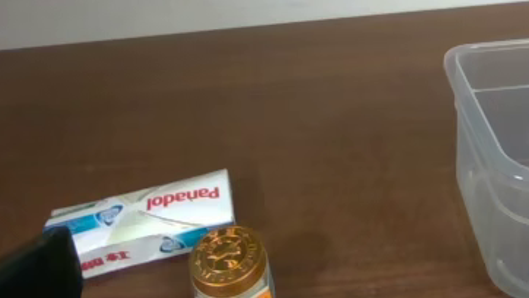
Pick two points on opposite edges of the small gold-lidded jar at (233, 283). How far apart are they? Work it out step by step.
Real size ≈ 4.0 cm
Edges: (194, 292), (271, 275)
Apparent size = √((271 − 194)² + (292 − 275)²) = 79 px
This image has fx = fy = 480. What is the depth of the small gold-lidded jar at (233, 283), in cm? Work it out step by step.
Depth = focal length × real size ÷ apparent size = 480 × 4.0 ÷ 79 = 24.3 cm
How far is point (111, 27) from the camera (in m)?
0.639
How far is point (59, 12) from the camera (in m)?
0.630
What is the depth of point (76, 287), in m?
0.095
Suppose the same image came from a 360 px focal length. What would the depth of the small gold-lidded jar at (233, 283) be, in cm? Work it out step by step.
Depth = focal length × real size ÷ apparent size = 360 × 4.0 ÷ 79 = 18.2 cm
